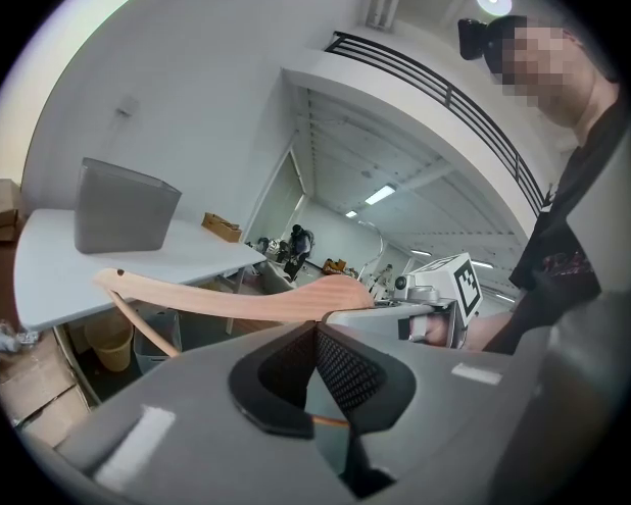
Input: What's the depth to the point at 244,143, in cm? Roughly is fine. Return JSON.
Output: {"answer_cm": 124}
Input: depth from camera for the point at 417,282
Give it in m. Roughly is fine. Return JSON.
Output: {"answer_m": 0.17}
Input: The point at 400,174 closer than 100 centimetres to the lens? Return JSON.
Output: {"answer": false}
